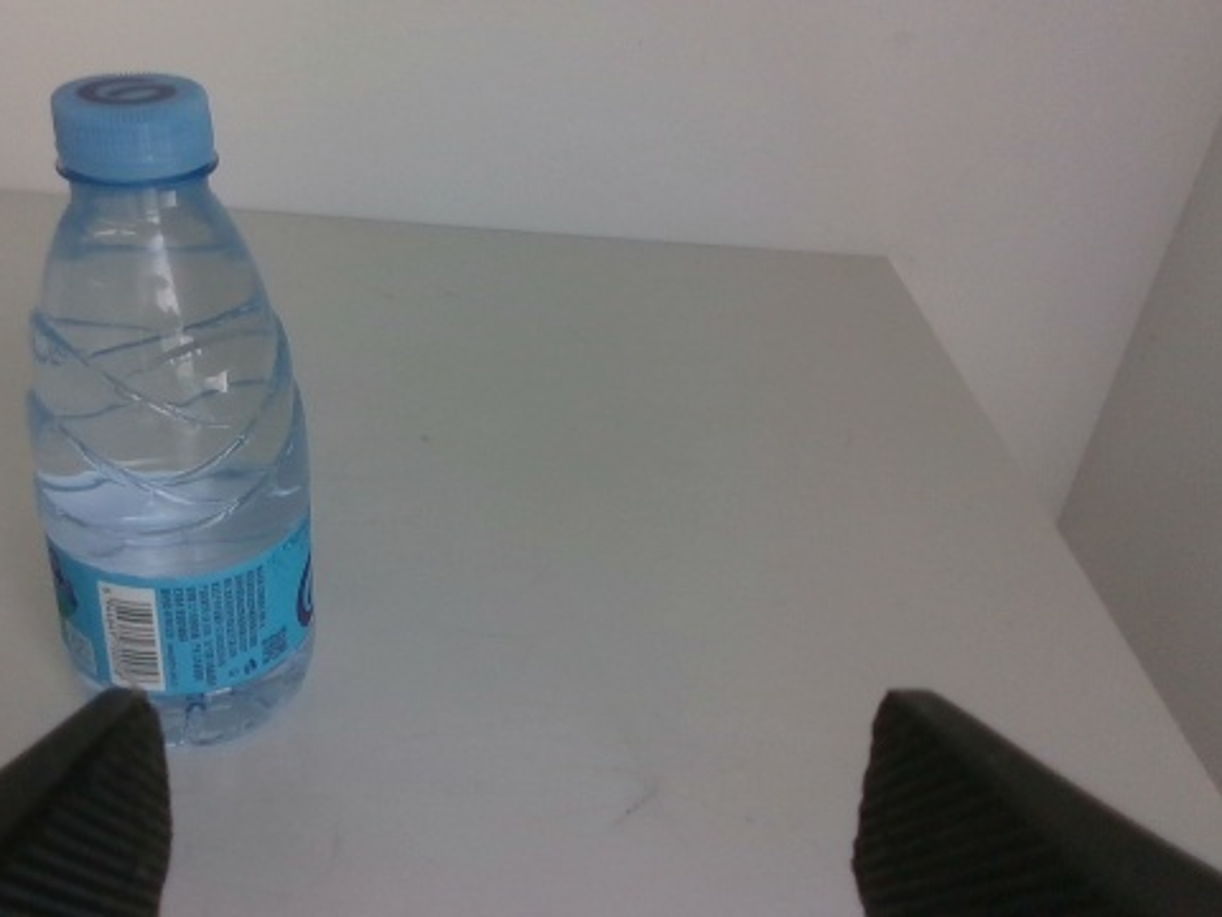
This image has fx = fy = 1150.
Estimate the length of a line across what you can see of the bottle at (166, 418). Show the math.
True size ≈ 16.3 cm
Endpoints: (125, 76), (205, 743)
Apparent size = sqrt((205 - 125)^2 + (743 - 76)^2) = 672 px
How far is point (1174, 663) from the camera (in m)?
0.580
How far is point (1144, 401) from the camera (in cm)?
61.5
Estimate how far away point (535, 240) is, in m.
0.619
